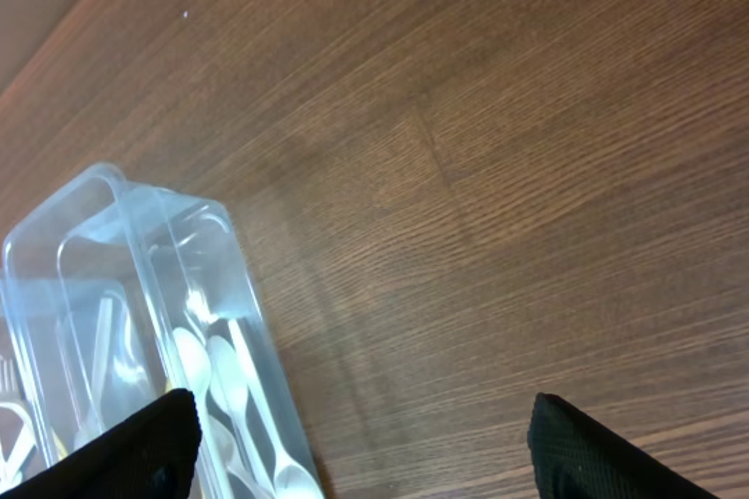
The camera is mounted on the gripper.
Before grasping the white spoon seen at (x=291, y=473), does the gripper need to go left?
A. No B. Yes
B
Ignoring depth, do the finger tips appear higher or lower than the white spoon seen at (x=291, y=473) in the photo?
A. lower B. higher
B
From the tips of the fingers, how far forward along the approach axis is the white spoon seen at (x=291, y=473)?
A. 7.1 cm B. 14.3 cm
B
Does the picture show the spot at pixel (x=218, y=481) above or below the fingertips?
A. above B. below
B
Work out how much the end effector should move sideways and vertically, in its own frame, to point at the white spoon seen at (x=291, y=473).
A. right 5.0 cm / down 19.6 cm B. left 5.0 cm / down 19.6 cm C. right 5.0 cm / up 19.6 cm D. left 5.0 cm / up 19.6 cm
B
